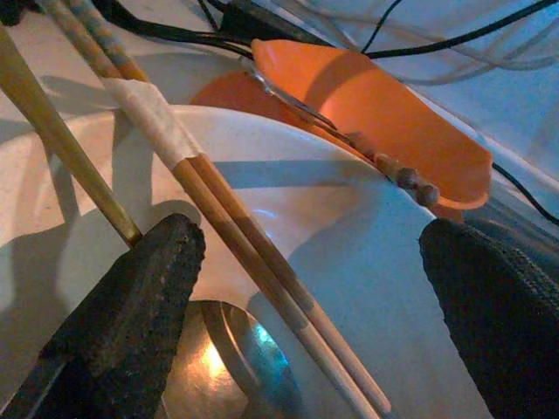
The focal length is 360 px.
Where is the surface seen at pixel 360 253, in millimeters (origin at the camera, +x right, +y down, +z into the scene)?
(32, 18, 145)

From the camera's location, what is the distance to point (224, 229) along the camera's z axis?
0.318 ft

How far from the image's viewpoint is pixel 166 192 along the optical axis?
12.2 cm

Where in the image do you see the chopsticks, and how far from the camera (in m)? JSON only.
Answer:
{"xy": [237, 253], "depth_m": 0.098}

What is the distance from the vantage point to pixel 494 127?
0.410 meters

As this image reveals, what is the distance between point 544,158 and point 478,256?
424mm

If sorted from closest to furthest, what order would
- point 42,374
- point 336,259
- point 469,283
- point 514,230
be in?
point 42,374 < point 469,283 < point 336,259 < point 514,230

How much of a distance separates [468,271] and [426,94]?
392mm

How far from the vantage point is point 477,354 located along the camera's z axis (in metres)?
0.074

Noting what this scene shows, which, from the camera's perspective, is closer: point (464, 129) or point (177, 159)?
point (177, 159)

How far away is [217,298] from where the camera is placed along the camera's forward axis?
0.499 ft

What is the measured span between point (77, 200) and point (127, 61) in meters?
0.041

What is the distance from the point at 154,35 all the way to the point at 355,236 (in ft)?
0.936

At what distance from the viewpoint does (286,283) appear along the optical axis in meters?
0.099

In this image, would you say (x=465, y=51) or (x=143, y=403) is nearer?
(x=143, y=403)

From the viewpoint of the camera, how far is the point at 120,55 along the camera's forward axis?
0.313 feet

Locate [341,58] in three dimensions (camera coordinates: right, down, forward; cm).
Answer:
(5.3, -13.5, 31.5)

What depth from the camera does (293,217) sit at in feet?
0.490
